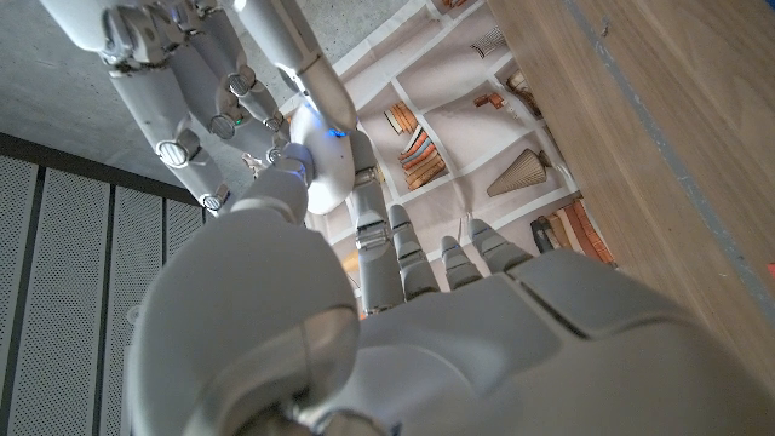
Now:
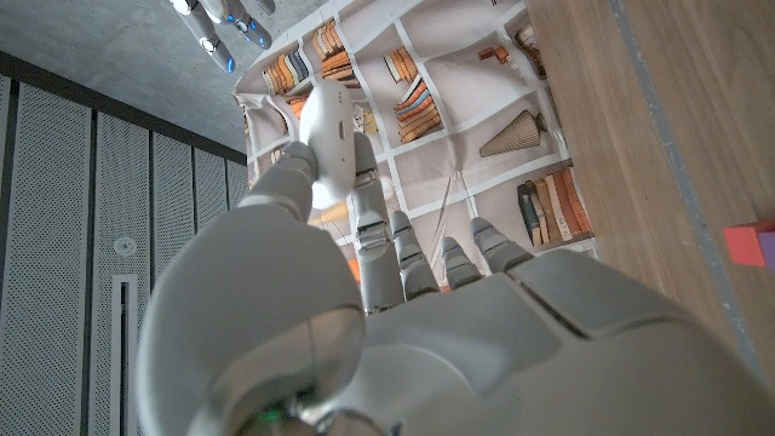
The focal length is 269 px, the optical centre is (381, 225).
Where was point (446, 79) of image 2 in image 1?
[445, 127]
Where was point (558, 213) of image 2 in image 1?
[576, 246]
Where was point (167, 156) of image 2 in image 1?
[179, 220]
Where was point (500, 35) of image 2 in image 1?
[492, 83]
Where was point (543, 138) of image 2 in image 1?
[548, 174]
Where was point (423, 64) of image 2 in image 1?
[422, 116]
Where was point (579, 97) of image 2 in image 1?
[580, 134]
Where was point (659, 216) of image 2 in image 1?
[687, 247]
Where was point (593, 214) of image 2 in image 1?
[613, 244]
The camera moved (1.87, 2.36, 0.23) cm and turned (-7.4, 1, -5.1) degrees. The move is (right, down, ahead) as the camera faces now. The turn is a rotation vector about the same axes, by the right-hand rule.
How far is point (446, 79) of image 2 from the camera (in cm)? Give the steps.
In image 1: (445, 127)
Lens distortion: small, but non-square pixels can throw off triangulation
Depth by eye: about 65.6 cm
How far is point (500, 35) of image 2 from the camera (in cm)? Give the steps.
In image 1: (492, 83)
Lens distortion: small, but non-square pixels can throw off triangulation
Depth by eye: about 62.9 cm
